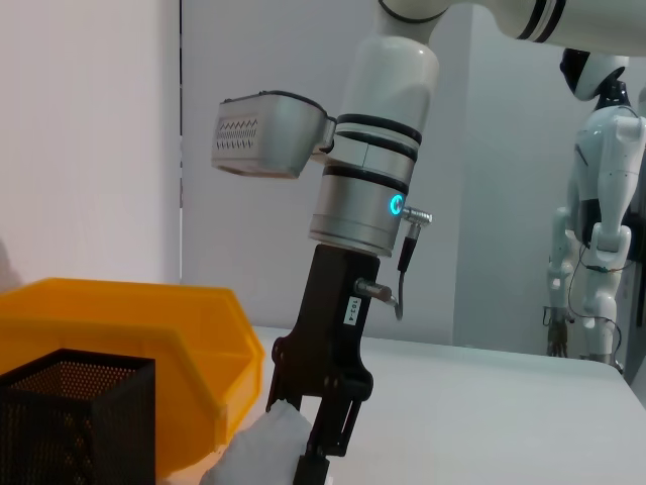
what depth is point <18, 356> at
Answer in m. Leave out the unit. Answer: 0.466
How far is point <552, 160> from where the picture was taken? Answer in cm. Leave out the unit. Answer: 256.9
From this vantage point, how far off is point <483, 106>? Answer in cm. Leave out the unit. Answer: 261.4
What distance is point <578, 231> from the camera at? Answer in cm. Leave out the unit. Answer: 209.0
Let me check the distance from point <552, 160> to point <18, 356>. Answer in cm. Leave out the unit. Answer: 246.3
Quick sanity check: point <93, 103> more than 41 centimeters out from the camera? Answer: Yep.
